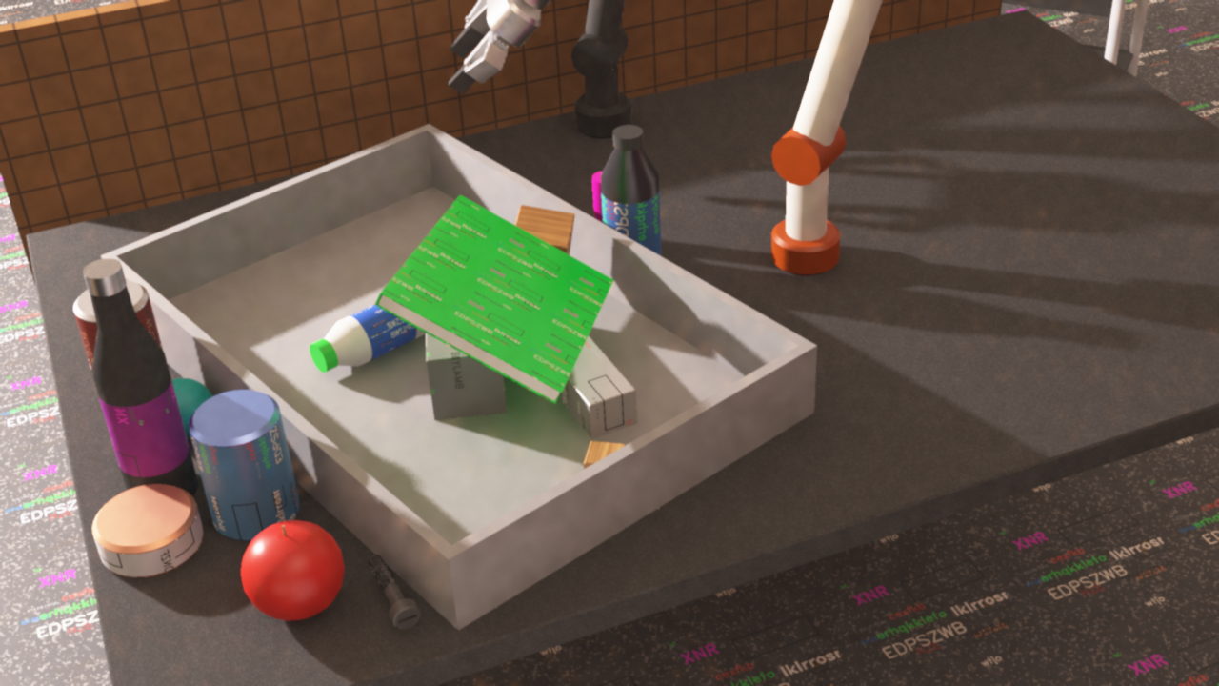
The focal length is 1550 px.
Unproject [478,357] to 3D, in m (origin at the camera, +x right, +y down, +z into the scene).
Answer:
(-0.108, 0.012, 1.271)

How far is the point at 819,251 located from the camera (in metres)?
1.575

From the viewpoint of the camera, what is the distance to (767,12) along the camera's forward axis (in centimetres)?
203.9

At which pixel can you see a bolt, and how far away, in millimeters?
(400,605), 1199 millimeters

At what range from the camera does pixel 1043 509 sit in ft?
7.360

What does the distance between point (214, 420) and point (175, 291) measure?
1.284 ft

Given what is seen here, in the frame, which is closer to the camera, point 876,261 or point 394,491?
point 394,491

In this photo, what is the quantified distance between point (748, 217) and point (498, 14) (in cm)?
34.8

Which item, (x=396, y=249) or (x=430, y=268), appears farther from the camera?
(x=396, y=249)

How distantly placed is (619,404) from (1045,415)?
0.383 metres

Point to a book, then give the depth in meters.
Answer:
(499, 297), 1.350 meters

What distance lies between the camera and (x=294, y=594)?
1.181m

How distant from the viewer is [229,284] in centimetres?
162.6

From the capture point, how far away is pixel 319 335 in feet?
5.055

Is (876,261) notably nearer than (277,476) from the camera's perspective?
No

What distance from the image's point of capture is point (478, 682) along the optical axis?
2020 mm

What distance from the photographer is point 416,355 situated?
4.938ft

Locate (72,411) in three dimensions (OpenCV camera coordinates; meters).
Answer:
(-0.508, 0.064, 1.462)

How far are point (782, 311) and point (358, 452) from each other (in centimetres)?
44.7
